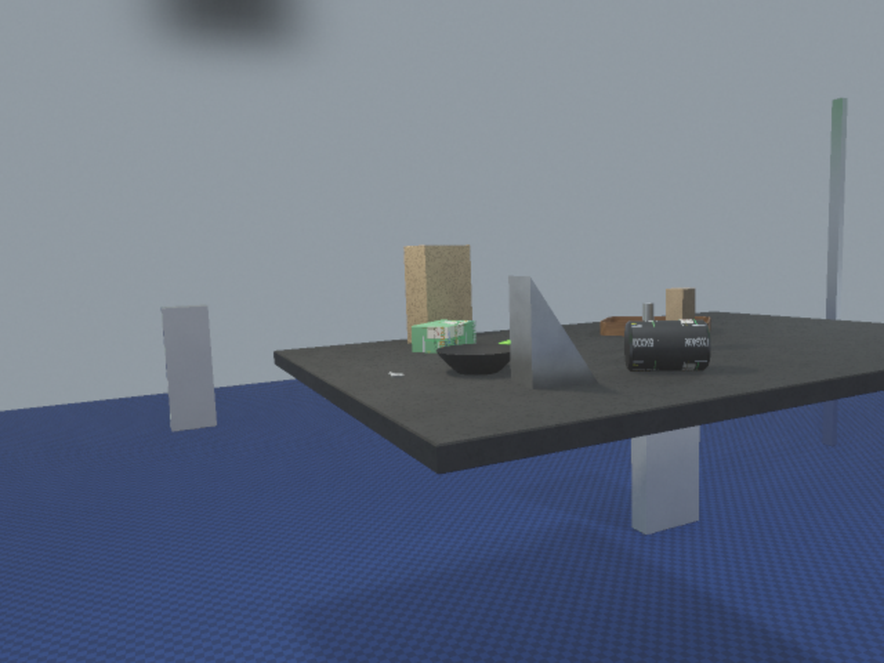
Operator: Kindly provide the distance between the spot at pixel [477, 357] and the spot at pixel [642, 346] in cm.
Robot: 23
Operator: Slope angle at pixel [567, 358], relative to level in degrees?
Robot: 90
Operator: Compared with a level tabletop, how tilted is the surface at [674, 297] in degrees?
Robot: 90
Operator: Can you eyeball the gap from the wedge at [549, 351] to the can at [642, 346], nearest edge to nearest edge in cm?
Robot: 7
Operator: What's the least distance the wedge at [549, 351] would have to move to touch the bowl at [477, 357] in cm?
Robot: 3
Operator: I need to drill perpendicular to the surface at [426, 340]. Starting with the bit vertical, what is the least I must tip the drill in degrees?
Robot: 90
